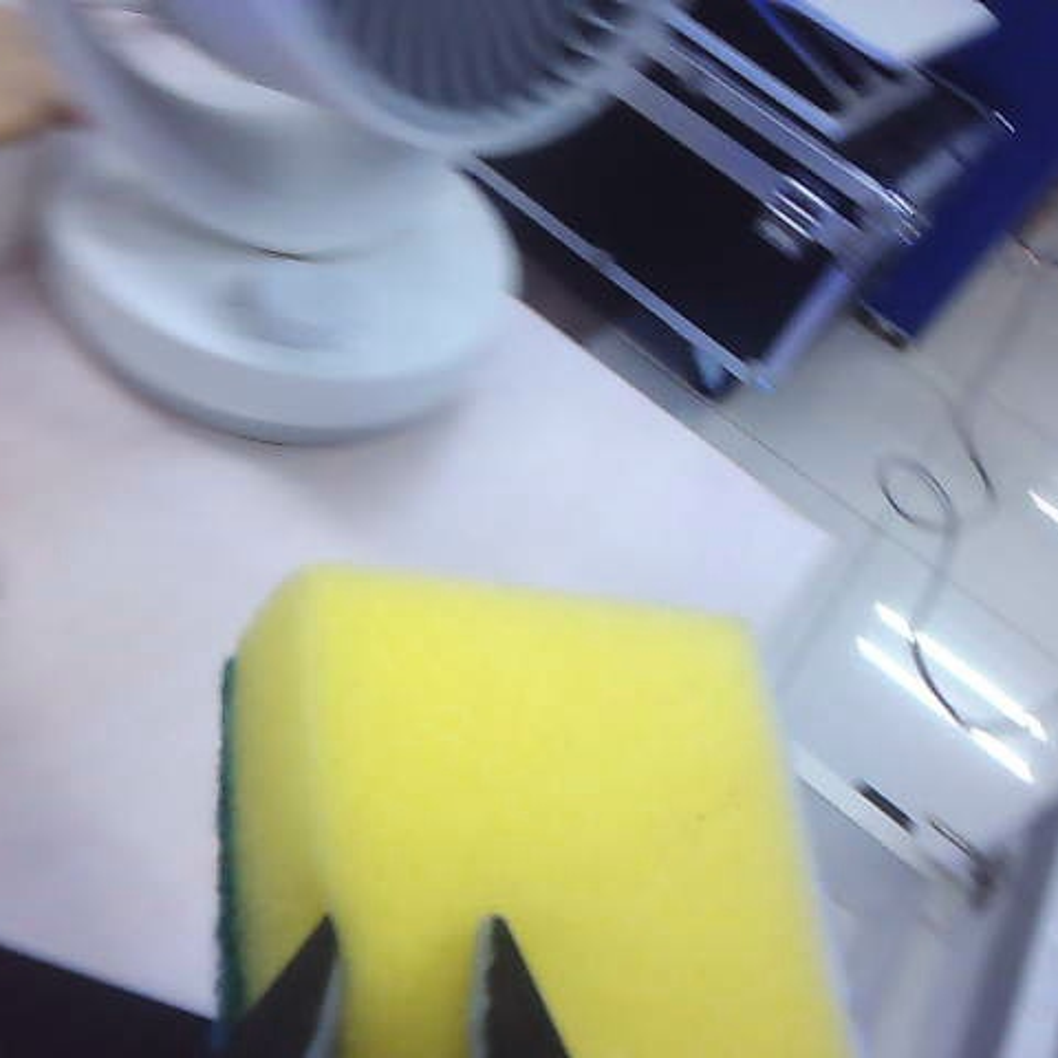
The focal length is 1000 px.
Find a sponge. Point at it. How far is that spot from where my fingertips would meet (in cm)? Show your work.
Where the fingertips would meet: pixel (414, 932), depth ≈ 9.5 cm
Sponge: pixel (516, 818), depth ≈ 10.8 cm
Ahead = object depth − fingertip depth = 10.8 − 9.5 = 1.3 cm
Right of the fingertips ≈ 1.0 cm
Down from the fingertips ≈ -0.7 cm
Total distance = √(ahead² + right² + down²) = √(1.3² + 1.0² + (-0.7)²) = 1.8 cm
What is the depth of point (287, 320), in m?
0.40
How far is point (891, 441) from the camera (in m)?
1.90
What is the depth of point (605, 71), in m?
0.36
